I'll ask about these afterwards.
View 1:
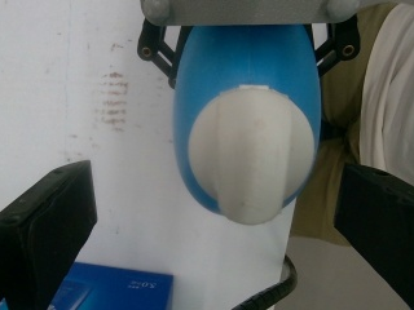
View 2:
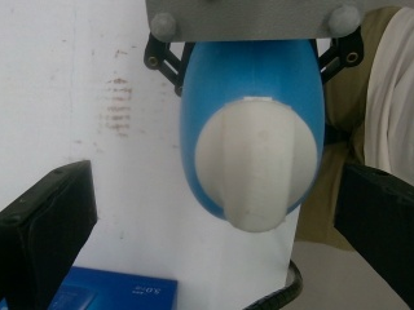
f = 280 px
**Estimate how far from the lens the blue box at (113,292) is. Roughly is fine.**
34 cm

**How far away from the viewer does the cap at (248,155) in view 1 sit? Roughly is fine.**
7 cm

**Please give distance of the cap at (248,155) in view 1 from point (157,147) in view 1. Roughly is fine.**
28 cm

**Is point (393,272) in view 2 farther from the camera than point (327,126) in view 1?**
No

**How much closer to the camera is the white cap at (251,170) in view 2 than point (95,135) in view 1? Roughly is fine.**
28 cm

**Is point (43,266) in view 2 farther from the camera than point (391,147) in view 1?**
No

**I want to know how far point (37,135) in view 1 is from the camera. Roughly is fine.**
35 cm

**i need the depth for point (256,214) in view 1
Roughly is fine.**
8 cm

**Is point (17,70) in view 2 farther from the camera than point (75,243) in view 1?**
Yes

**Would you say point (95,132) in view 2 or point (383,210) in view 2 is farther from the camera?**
Point (95,132) in view 2

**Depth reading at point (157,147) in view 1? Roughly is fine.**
35 cm

